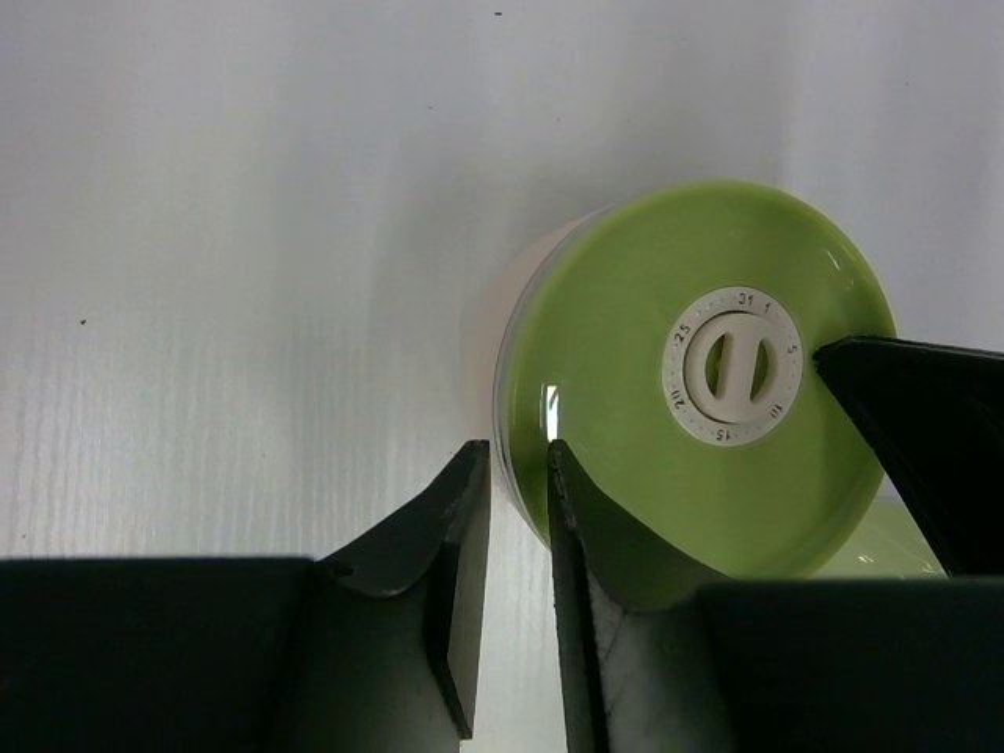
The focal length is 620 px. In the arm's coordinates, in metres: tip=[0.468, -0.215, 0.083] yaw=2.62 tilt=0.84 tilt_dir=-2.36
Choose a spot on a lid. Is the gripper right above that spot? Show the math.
Lid: pixel (628, 314)
Spot straight below the gripper: (513, 456)
Error right in the image ≈ 0.029 m
Error up in the image ≈ 0.034 m
Image right, in the arm's axes = (cos(yaw), sin(yaw)) = (cos(2.62), sin(2.62)) = (-0.867, 0.498)
Image up, in the arm's axes = (-sin(yaw), cos(yaw)) = (-0.498, -0.867)
Move = error right × image right + error up × image up = 0.029 × (-0.867, 0.498) + 0.034 × (-0.498, -0.867) = (-0.042, -0.015) m
New position = tip + move = (0.468, -0.215) + (-0.042, -0.015) = (0.426, -0.230) m
Length of the move = √((-0.042)² + (-0.015)²) = 0.045 m
Lined up (within 0.02 m)? 0.045 ≥ 0.02, so no
